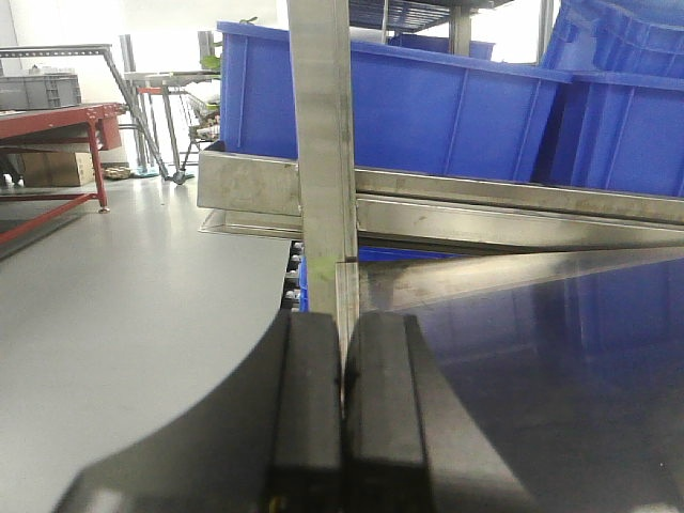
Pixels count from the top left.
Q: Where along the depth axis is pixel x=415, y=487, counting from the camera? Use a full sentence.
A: The distance from the camera to pixel x=415, y=487 is 7.0 centimeters.
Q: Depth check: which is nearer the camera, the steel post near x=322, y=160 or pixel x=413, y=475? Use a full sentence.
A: Of the steel post near x=322, y=160 and pixel x=413, y=475, nearest the camera position is pixel x=413, y=475.
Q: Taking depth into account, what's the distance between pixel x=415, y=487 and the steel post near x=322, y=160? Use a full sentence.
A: Measured point to point, pixel x=415, y=487 and the steel post near x=322, y=160 are 52.0 centimeters apart.
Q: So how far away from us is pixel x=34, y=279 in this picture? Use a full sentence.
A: Pixel x=34, y=279 lies at roughly 243.0 centimeters from the camera.
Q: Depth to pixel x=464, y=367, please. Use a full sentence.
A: The z-distance from the camera to pixel x=464, y=367 is 37.6 centimeters.
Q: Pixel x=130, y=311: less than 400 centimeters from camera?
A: Yes.
